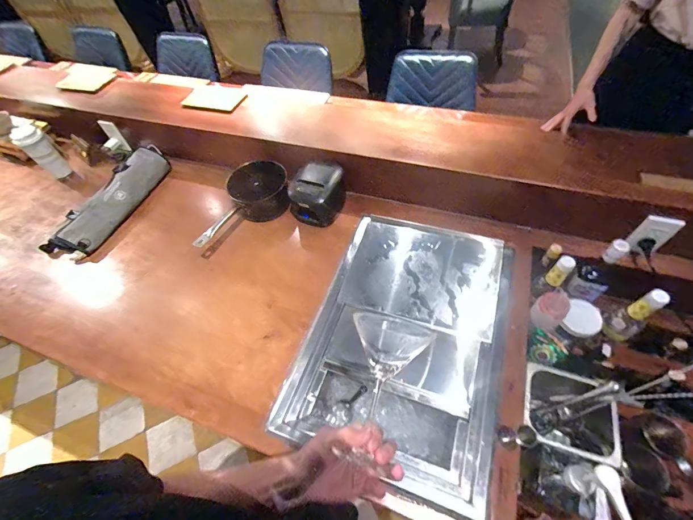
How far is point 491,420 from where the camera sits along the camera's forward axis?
644 mm

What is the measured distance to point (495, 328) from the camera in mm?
750

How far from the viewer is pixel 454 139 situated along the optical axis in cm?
93.7

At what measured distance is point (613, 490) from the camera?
0.473 meters

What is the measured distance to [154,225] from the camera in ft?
3.350

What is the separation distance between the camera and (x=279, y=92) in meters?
1.419

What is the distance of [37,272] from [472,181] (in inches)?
50.55

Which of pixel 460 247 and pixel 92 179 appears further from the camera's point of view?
pixel 92 179

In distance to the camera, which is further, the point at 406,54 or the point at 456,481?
the point at 406,54

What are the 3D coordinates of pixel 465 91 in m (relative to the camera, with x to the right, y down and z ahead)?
(0.503, -0.714, 1.376)

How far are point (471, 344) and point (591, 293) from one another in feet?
1.209

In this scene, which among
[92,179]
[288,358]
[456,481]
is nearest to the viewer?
[456,481]

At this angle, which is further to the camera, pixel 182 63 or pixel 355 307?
pixel 182 63

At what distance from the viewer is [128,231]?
3.468ft

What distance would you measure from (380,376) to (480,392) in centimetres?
21.8

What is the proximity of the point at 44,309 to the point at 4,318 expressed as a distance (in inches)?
5.32

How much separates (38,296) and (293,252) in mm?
724

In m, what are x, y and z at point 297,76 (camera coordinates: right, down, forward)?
(-0.238, -0.891, 1.578)

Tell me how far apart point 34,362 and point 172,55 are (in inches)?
68.83

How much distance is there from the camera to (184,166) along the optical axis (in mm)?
1185

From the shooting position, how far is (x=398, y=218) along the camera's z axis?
96.0cm

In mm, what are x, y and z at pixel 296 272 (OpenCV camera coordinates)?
(-141, 34, 912)

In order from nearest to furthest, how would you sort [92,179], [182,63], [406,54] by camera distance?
[92,179], [406,54], [182,63]
